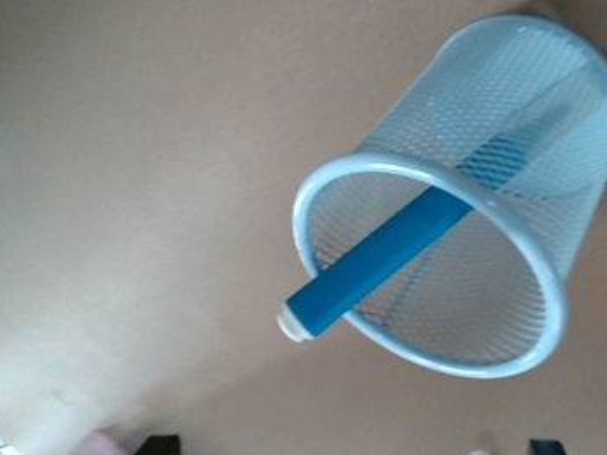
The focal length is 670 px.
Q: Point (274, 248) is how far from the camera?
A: 42.2 centimeters
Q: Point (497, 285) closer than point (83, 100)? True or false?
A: true
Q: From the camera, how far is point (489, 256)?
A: 24.5 centimeters
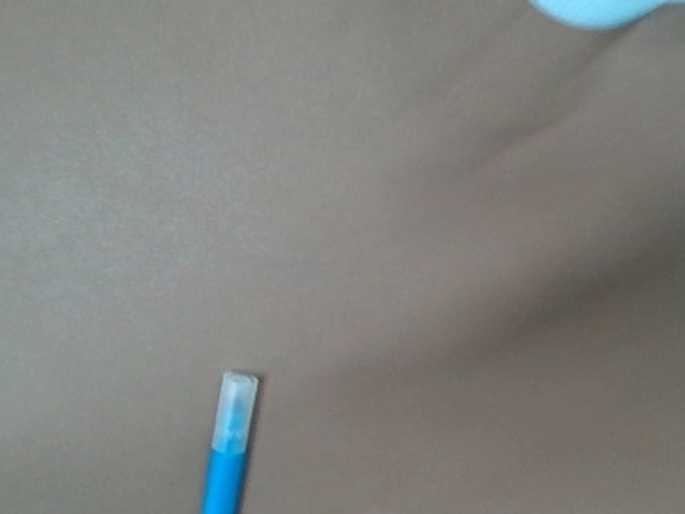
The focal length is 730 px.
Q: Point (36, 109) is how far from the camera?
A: 33.0 centimeters
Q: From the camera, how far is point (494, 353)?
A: 32.6 centimeters
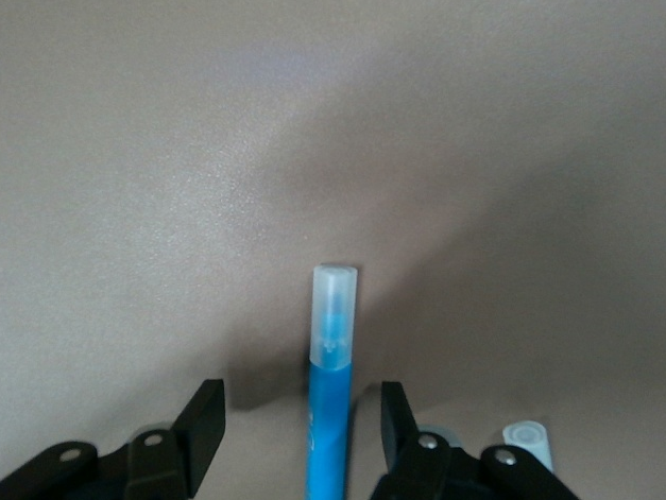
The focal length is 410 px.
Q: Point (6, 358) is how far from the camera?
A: 16.6 centimeters
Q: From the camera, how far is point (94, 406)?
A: 16.8 centimeters
